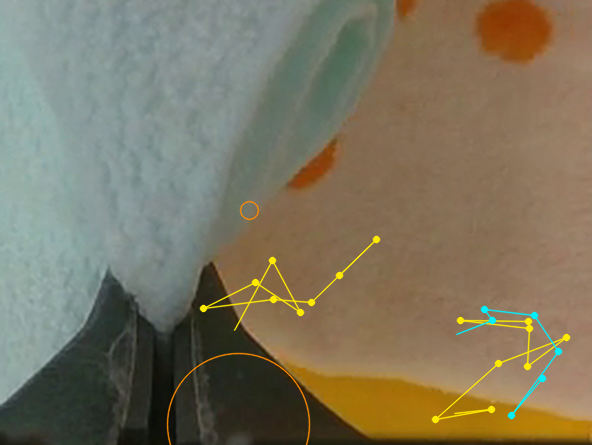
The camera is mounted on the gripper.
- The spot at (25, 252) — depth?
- The spot at (25, 252) lies at roughly 0.166 m from the camera.
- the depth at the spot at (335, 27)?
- From where the picture was taken, the spot at (335, 27) is about 0.133 m away.
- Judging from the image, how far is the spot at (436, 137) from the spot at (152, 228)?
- The estimated distance from the spot at (152, 228) to the spot at (436, 137) is 0.112 m.
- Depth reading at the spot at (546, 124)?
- The z-distance from the camera to the spot at (546, 124) is 0.211 m.
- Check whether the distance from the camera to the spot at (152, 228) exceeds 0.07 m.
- yep
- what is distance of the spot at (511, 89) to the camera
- The distance from the camera to the spot at (511, 89) is 0.212 m.
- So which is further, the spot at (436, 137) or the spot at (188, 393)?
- Comparing the spot at (436, 137) with the spot at (188, 393), the object at greater depth is the spot at (436, 137).
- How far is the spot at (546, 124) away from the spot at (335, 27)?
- The spot at (335, 27) lies at a distance from the spot at (546, 124) of about 0.095 m.
